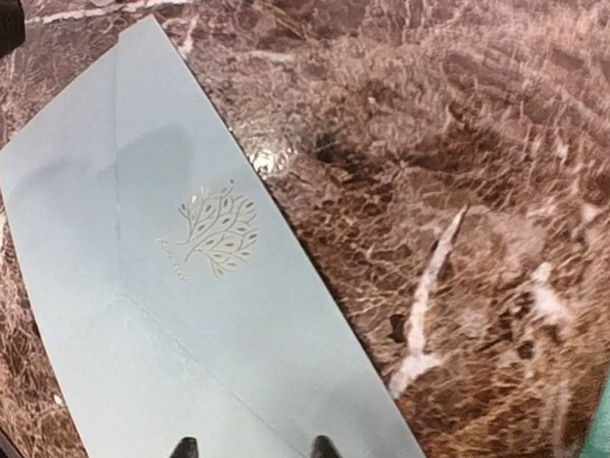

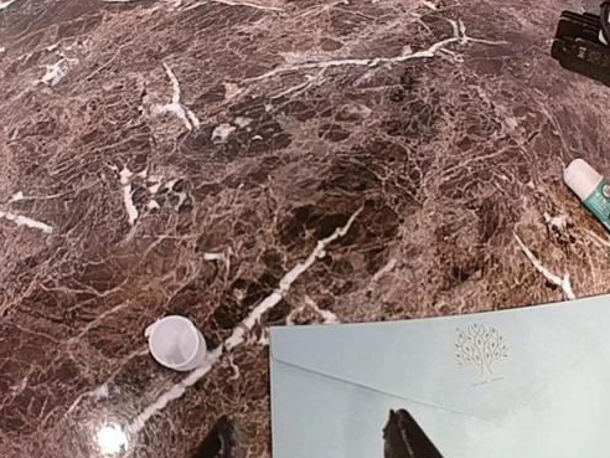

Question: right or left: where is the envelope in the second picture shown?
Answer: right

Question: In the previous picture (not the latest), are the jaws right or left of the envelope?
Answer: right

